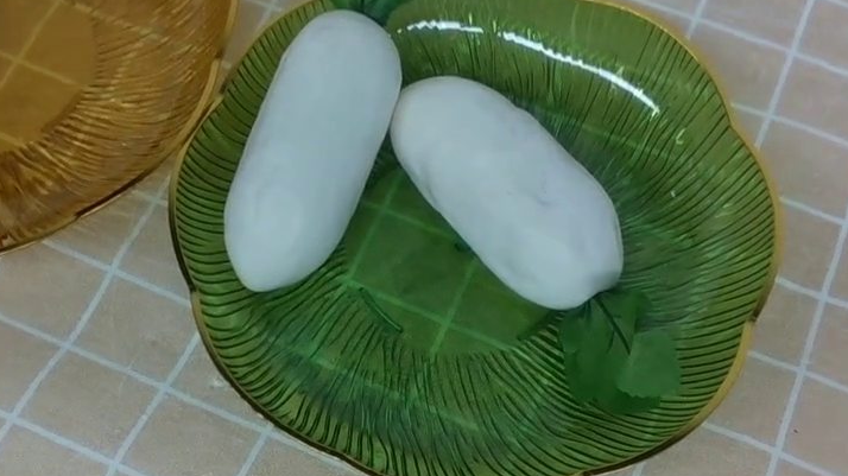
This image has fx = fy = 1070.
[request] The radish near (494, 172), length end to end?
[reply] 4.9 inches
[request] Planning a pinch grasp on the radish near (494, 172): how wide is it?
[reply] 2.2 inches
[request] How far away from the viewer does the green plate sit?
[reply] 18.4 inches
